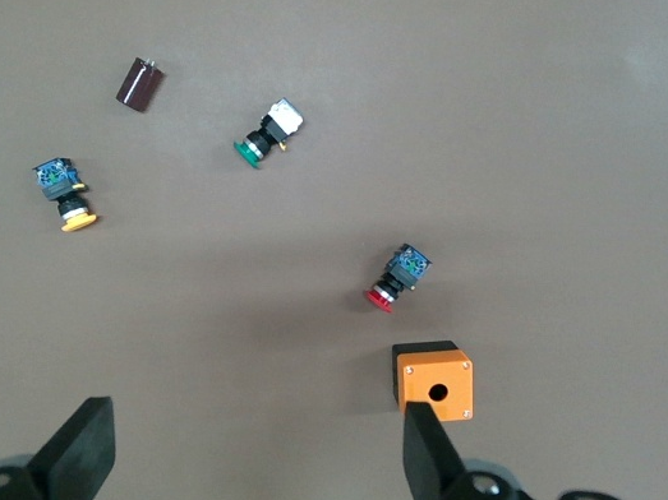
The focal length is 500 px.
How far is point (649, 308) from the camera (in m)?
0.603
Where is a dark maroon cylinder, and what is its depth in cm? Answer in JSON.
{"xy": [143, 79], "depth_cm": 53.0}
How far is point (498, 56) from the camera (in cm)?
55.5
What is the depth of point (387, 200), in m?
0.578
